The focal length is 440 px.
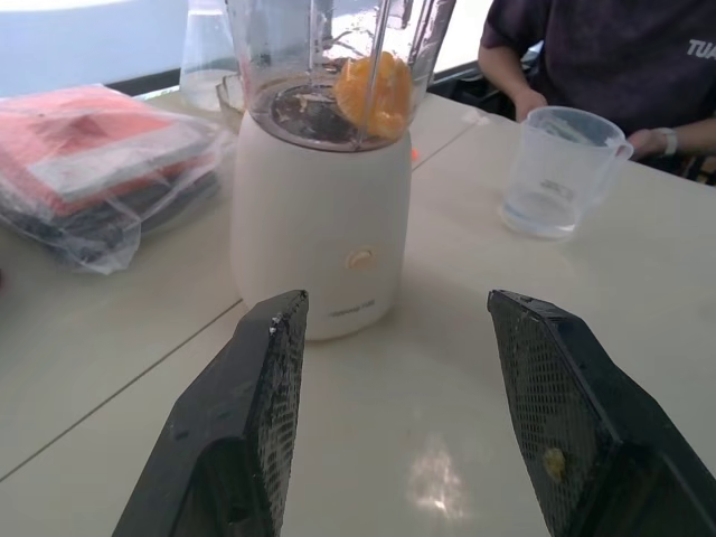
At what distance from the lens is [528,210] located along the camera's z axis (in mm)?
464

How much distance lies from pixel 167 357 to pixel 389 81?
0.766ft

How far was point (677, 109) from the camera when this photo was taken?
836 millimetres

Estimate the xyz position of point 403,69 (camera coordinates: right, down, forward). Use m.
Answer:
(0.025, -0.107, 0.232)

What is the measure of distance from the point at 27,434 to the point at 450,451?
0.255 meters

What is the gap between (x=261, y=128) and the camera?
0.839 ft

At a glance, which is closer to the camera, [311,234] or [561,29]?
[311,234]

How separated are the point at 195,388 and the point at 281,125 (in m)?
0.211

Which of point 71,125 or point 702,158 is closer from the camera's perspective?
point 71,125

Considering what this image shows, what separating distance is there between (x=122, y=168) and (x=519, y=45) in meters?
0.857

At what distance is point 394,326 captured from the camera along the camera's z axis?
34.9 cm

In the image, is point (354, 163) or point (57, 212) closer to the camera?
point (354, 163)

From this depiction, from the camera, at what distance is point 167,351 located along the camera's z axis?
313 millimetres

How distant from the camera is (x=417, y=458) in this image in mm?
271

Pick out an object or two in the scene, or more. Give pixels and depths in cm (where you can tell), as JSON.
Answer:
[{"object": "clear cup", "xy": [561, 168]}, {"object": "seated person", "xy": [594, 56], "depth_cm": 83.8}]

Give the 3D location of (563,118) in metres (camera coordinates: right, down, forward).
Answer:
(0.209, -0.155, 0.442)

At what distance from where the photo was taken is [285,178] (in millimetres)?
259

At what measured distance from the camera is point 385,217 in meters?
0.286
